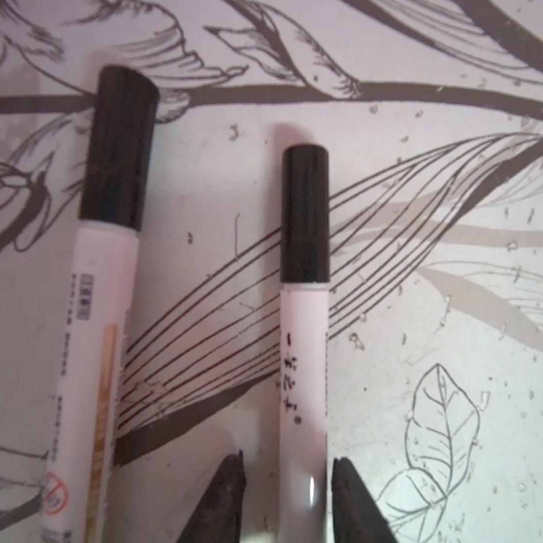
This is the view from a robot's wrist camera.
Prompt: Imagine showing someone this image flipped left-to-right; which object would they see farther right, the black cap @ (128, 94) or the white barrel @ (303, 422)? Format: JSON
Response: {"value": "the black cap"}

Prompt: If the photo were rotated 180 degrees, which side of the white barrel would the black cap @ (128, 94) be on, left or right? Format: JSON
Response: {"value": "right"}

